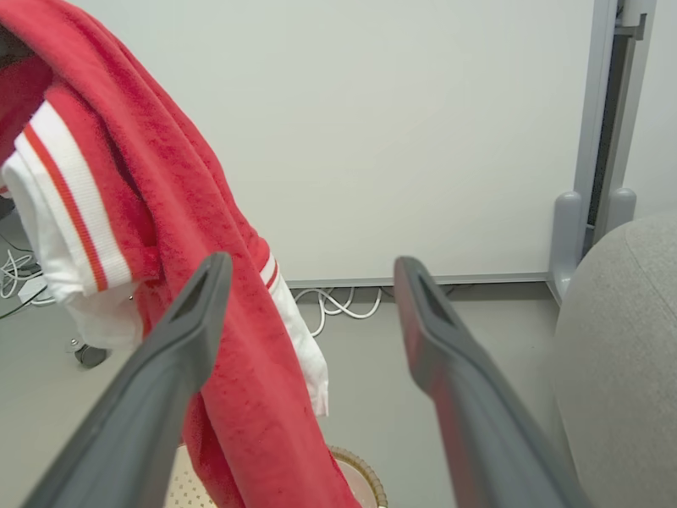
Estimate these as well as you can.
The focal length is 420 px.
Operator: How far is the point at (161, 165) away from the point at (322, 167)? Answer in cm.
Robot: 59.5 centimetres
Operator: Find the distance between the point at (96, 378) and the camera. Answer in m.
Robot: 0.814 metres
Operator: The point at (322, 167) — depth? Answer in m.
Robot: 0.726 metres
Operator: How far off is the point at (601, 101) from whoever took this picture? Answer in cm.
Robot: 61.2 centimetres
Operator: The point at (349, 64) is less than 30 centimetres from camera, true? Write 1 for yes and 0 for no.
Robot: 0
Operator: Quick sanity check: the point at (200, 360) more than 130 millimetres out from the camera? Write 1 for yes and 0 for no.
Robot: 0
